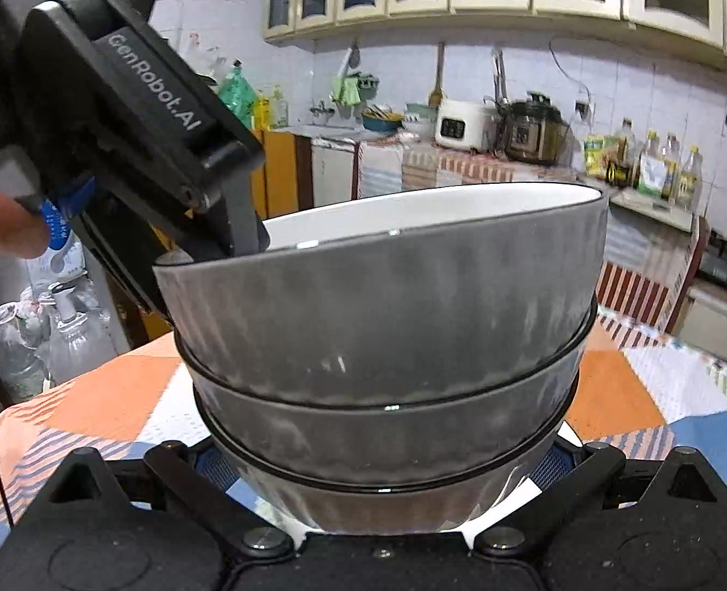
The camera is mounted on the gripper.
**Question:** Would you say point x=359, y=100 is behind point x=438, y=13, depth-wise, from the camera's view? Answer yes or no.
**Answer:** yes

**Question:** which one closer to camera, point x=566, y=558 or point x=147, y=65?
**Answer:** point x=566, y=558

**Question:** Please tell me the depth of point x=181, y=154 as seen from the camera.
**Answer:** 8 cm

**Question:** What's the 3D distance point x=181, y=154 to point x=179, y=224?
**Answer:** 2 cm

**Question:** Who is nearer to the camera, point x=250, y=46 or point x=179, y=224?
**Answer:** point x=179, y=224

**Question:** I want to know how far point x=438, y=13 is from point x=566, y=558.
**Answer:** 177 cm

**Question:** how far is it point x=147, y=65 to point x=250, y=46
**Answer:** 255 cm

